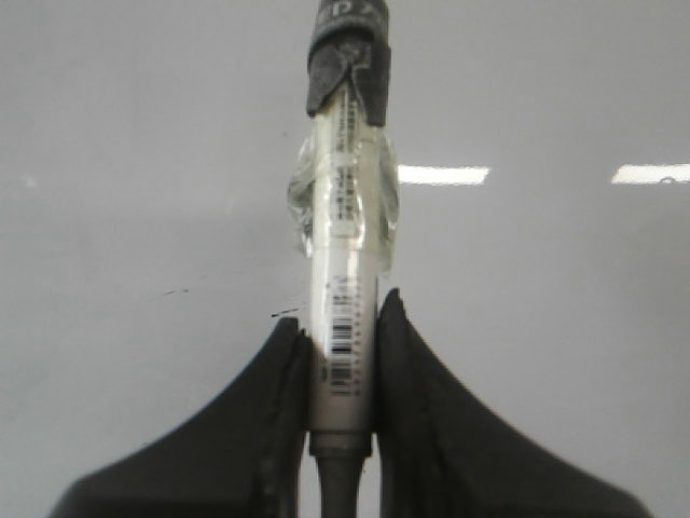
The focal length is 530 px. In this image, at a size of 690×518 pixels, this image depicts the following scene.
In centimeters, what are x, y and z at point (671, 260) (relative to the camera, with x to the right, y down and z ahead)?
(15.1, 1.2, 24.8)

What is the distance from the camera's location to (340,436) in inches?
4.04

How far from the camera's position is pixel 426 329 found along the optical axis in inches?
9.37

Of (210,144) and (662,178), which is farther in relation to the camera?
(662,178)

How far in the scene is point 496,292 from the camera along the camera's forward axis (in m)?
0.241

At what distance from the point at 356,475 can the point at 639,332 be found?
198 millimetres

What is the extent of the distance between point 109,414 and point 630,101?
0.880 feet

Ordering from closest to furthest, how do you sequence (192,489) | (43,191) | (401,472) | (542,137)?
(192,489), (401,472), (43,191), (542,137)

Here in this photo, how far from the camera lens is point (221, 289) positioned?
0.748ft

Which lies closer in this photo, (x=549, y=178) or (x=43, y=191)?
(x=43, y=191)

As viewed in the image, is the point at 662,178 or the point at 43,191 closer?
the point at 43,191

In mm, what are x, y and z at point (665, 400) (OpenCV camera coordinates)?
(150, 78, 250)

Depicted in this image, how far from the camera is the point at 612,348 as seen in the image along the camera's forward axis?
9.72 inches

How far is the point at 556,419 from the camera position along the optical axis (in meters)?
0.246

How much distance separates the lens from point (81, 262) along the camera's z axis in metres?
0.222

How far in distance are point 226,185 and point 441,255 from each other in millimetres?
99

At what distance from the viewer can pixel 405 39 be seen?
0.764 ft

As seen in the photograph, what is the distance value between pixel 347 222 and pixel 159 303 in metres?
0.144

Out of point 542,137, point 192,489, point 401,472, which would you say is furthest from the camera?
point 542,137

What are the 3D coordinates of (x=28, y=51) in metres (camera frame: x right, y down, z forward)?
(-0.129, -0.075, 0.217)

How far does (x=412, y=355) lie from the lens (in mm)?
98

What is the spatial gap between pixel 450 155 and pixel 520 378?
0.106 metres

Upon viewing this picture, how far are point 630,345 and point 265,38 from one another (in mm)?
215
